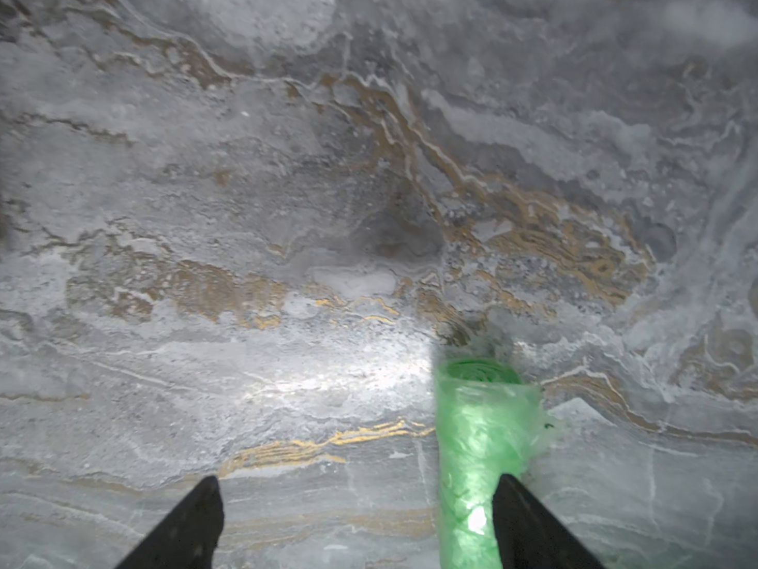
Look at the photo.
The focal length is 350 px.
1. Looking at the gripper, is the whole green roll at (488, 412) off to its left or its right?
right
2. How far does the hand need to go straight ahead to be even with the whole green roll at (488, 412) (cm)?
3.4
